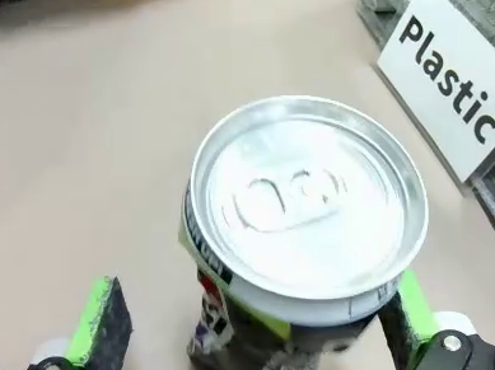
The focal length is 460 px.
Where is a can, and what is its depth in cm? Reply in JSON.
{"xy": [303, 224], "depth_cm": 9.5}
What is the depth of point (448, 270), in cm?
22.2
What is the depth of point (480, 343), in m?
0.095
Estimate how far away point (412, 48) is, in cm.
27.7
